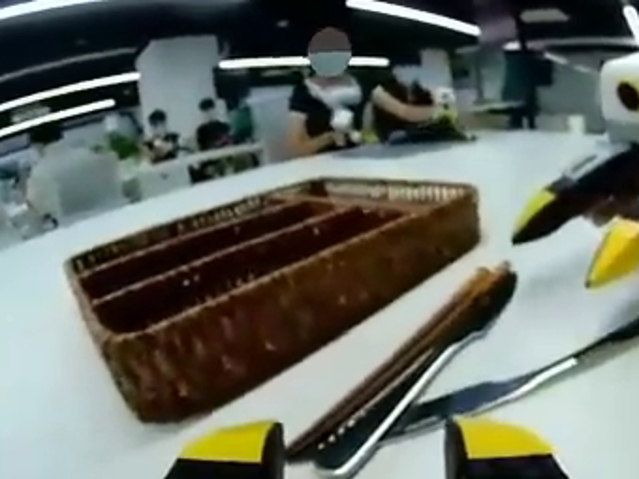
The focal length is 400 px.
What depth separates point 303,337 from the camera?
0.760ft

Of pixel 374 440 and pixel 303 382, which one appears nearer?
pixel 374 440

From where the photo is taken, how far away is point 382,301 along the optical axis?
0.896 feet

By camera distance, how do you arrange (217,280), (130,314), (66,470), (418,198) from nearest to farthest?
(66,470)
(130,314)
(217,280)
(418,198)

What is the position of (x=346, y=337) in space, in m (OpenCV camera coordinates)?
(0.017, 0.060, 0.240)

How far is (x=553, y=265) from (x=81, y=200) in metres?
2.035

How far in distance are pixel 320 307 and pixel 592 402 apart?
163mm

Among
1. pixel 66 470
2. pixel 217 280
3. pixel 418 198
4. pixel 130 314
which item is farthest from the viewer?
pixel 418 198

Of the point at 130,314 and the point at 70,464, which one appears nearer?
the point at 70,464

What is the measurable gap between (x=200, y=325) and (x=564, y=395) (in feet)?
0.600

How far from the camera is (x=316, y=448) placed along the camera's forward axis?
0.153 metres

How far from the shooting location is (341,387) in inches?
7.62

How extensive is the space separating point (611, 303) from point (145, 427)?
298 mm

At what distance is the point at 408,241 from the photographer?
0.945ft

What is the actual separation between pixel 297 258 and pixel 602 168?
252mm

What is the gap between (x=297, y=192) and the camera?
1.683 feet

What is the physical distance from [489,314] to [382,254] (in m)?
0.083

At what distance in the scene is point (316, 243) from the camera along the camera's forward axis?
1.110ft

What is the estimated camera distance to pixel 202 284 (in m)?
0.275

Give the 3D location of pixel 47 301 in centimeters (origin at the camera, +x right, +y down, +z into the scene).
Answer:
(-30.9, 6.6, 37.0)

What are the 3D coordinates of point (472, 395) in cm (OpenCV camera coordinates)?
(7.2, 7.3, 16.8)

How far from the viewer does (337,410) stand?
0.171m

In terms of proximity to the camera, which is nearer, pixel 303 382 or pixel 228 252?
pixel 303 382
